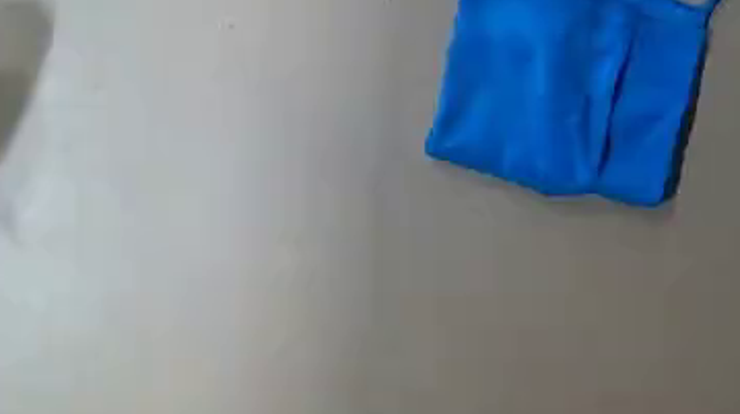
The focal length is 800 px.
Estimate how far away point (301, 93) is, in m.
0.56
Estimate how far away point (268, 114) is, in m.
0.57
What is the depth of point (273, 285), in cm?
58.5
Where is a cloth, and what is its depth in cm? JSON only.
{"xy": [574, 66], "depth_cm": 54.3}
